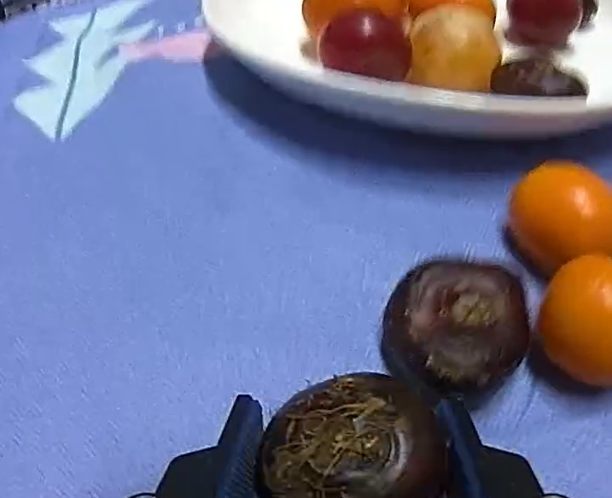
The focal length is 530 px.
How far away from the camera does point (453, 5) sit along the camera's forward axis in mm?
221

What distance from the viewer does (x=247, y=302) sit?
0.165m

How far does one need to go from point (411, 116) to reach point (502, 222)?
0.050 meters

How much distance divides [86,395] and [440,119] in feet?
0.489

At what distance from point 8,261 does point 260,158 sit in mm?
112

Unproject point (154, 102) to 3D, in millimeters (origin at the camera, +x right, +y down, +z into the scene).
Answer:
(-76, -73, 247)

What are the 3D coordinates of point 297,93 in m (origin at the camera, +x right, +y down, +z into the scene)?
(-0.004, -0.062, 0.205)

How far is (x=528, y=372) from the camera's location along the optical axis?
0.140m

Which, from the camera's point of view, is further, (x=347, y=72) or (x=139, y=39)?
(x=139, y=39)

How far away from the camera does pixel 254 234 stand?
0.184m

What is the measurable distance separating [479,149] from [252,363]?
0.414ft

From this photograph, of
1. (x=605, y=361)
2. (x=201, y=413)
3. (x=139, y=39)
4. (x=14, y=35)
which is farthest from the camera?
(x=14, y=35)

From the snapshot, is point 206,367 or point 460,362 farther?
point 206,367

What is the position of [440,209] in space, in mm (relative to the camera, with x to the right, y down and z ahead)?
(48, -14, 184)

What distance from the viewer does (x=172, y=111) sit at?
0.789 feet

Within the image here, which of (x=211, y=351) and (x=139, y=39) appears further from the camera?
(x=139, y=39)

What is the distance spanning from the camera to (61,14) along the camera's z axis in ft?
1.160

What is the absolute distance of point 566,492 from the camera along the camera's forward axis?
11.5cm

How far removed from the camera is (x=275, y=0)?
284 mm

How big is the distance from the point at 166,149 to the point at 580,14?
0.719 ft

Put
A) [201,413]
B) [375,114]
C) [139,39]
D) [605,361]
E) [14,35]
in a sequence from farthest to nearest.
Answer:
1. [14,35]
2. [139,39]
3. [375,114]
4. [201,413]
5. [605,361]

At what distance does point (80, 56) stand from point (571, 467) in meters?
0.331

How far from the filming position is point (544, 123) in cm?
17.2
